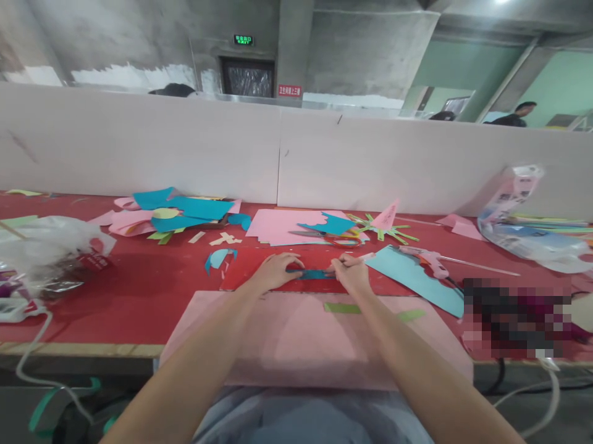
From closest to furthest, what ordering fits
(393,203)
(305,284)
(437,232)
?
(305,284)
(393,203)
(437,232)

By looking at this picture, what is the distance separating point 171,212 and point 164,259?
0.217m

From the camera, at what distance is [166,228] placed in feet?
1.720

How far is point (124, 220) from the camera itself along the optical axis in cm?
52.7

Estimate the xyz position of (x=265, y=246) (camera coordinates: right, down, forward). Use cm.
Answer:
(-8.1, 8.7, 51.3)

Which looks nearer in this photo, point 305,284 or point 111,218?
point 305,284

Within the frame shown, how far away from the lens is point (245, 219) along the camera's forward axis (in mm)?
634

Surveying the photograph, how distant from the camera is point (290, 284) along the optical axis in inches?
15.70

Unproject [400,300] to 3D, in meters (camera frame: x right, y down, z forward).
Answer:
(0.206, 0.207, 0.391)

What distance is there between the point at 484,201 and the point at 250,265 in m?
0.877

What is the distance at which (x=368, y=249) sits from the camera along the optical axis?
0.542 m

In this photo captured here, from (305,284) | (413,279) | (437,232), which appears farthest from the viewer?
(437,232)

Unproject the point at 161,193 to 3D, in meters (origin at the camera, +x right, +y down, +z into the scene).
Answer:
(-0.476, -0.136, 0.678)

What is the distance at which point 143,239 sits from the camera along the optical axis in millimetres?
497

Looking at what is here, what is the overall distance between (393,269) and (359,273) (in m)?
0.148

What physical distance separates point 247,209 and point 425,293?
59.8 centimetres

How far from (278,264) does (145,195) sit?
1.886 feet

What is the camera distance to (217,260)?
0.450 m

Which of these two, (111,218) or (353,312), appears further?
(111,218)

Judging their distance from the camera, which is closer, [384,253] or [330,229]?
[384,253]

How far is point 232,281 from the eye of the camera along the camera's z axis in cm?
39.7

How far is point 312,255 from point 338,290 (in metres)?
0.123

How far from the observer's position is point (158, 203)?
0.633 metres
